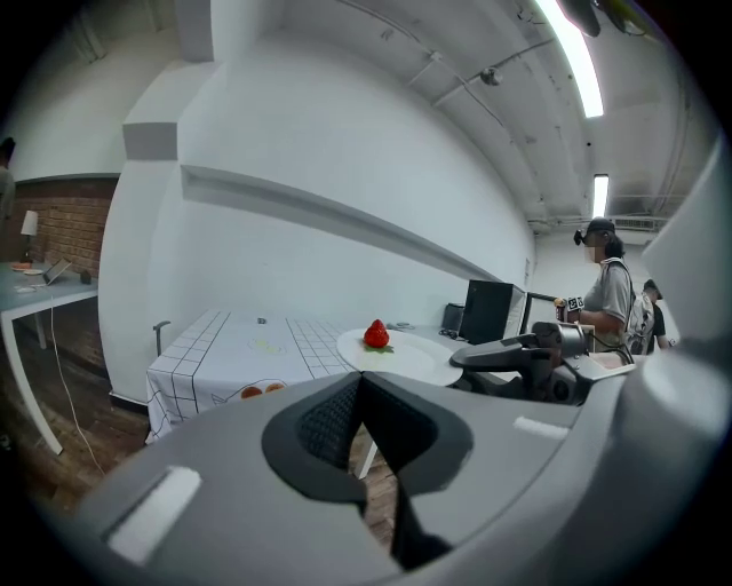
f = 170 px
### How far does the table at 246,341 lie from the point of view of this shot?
About 53.8 cm

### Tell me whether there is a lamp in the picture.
Yes, there is a lamp on the left.

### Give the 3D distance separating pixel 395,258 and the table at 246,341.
About 99.4 cm

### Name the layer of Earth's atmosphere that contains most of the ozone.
The stratosphere

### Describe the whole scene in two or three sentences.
A gray gripper fills the foreground of a white-walled room, facing a table covered with a white cloth patterned with black lines. A second gripper is next to a white plate that holds a red item with some green beneath it. People stand on the right near dark equipment, and another table with a lamp and a laptop is by a brick wall on the left.

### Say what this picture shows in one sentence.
It shows a wide-angle view past a gray gripper toward a plate with a red item on it, in a white room with tables and a few people.

